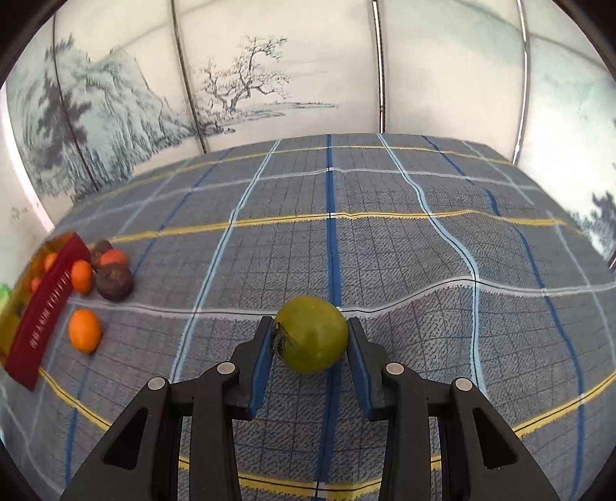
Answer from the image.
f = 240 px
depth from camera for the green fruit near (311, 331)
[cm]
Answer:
~10 cm.
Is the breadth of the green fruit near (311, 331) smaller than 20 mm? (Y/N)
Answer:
N.
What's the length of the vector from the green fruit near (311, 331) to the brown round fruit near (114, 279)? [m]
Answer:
~0.20 m.
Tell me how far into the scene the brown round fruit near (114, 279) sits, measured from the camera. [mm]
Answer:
~169 mm.
